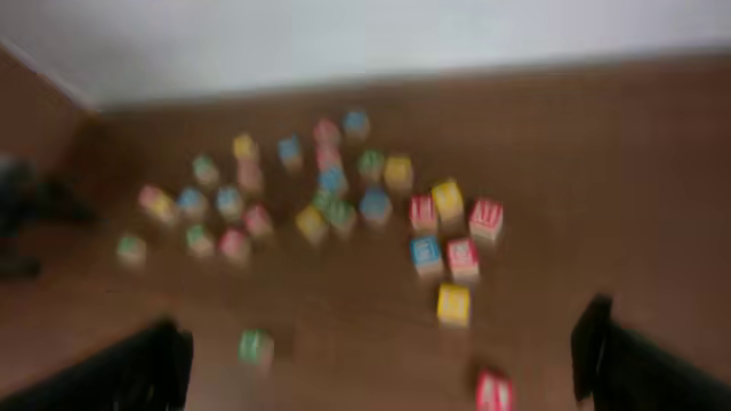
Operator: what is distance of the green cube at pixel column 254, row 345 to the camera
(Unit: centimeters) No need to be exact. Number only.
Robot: 45
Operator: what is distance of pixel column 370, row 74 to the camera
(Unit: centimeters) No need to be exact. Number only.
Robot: 64
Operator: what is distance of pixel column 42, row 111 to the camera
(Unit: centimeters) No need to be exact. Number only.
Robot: 86
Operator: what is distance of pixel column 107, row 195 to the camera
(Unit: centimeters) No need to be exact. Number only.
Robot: 75
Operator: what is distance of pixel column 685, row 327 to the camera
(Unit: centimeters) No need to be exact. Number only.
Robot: 34
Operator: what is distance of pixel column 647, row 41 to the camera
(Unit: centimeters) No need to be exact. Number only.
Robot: 48
